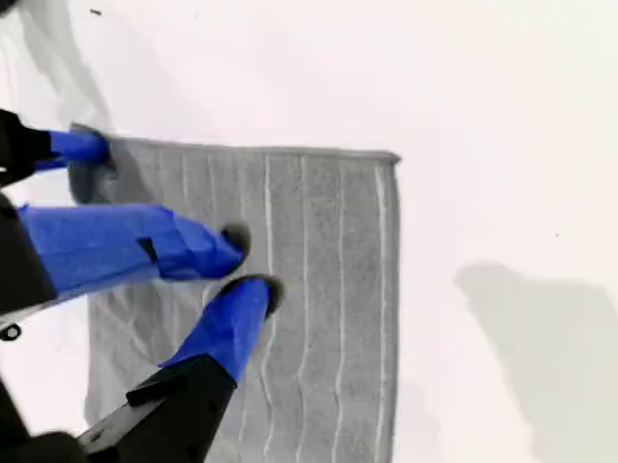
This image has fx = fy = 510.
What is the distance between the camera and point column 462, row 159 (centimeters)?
23.1
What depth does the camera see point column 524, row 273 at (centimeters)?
21.9
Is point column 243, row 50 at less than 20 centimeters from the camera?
no
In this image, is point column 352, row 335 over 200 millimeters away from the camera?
yes
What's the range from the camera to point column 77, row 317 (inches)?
20.3
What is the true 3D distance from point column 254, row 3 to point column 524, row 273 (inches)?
8.4
